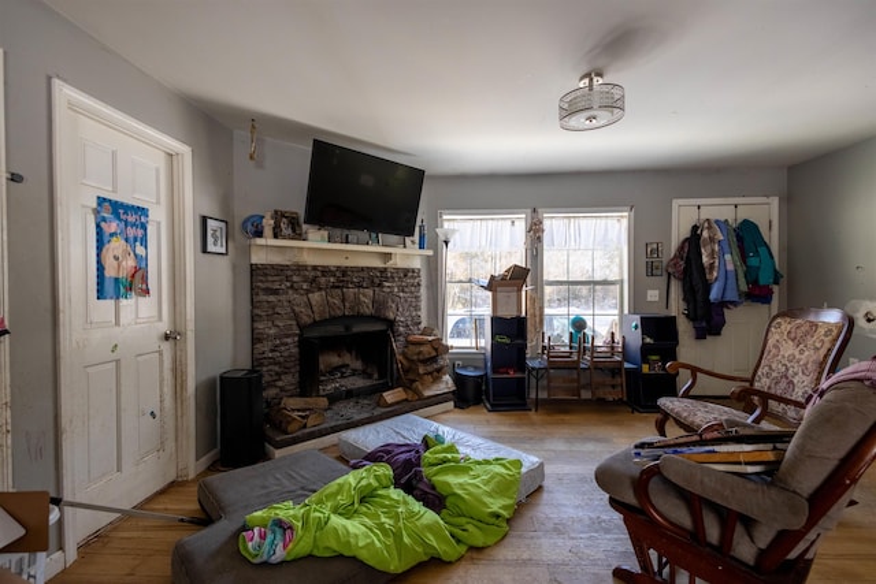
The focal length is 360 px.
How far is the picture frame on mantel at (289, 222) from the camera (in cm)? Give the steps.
Edge pixels: (273, 225), (303, 225)
Actual span ≈ 23.2 cm
Apparent span = 303 − 273 = 30 px
Depth = focal length × actual span / apparent span = 360 × 23.2 / 30 = 278.4 cm
